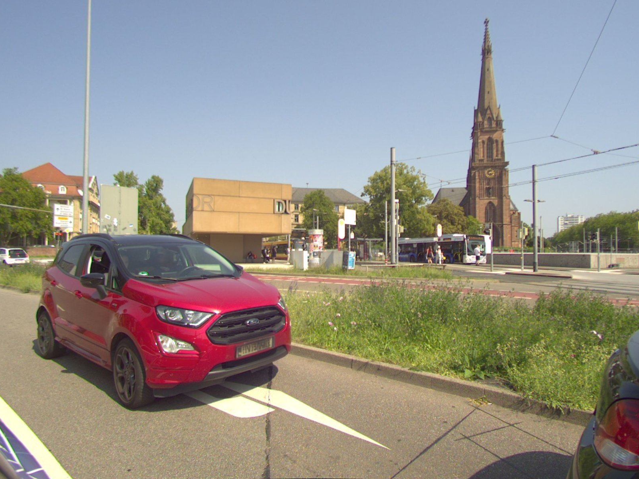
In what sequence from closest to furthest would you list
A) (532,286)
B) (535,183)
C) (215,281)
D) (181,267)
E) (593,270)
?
1. (215,281)
2. (181,267)
3. (532,286)
4. (535,183)
5. (593,270)

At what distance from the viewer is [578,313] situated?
5.22m

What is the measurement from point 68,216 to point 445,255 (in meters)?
39.8

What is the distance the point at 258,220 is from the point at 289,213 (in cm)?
317

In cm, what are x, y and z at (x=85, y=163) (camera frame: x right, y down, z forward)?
(-813, -257, 1377)

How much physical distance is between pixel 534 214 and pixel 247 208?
921 inches

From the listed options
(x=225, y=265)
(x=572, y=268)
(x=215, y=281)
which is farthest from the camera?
(x=572, y=268)

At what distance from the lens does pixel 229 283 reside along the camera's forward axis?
415 centimetres

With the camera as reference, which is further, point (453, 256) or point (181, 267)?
point (453, 256)

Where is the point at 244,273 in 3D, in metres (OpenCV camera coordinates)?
(-0.91, 0.39, 4.78)

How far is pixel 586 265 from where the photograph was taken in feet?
120

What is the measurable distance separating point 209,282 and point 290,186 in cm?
3493

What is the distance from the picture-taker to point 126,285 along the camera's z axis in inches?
151

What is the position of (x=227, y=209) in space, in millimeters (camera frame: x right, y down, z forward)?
(-8352, -2652, 36119)

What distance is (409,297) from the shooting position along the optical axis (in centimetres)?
632

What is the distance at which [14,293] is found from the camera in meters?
13.4

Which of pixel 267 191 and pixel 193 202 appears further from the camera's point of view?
pixel 267 191

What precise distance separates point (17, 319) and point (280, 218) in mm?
29973

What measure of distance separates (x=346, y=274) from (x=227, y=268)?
610 inches

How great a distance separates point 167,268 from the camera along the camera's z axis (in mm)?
5383

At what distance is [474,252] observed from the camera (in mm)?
35480

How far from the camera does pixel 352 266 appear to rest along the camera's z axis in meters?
20.8

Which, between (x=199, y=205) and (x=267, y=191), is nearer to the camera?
(x=199, y=205)
